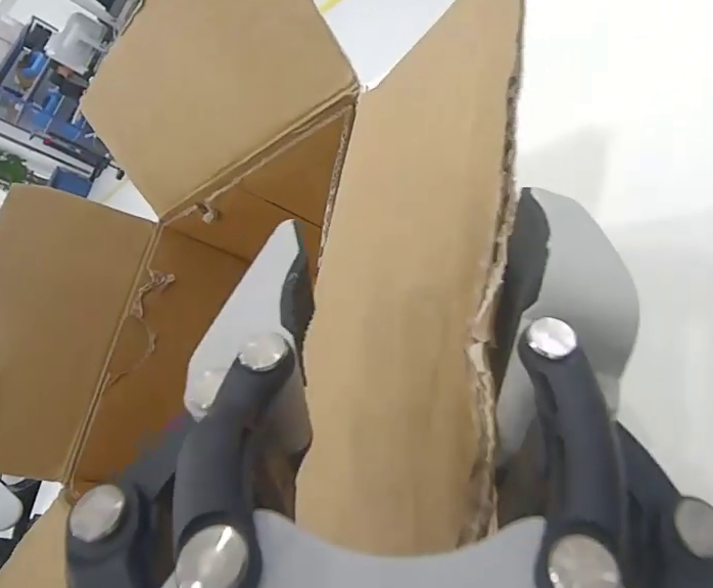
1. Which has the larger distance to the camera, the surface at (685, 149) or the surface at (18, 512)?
surface at (18, 512)
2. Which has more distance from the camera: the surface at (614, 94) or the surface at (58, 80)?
surface at (58, 80)
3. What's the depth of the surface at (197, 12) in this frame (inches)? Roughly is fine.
11
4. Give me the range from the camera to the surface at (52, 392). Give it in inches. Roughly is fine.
17
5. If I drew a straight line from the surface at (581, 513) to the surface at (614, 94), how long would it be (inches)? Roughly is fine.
13
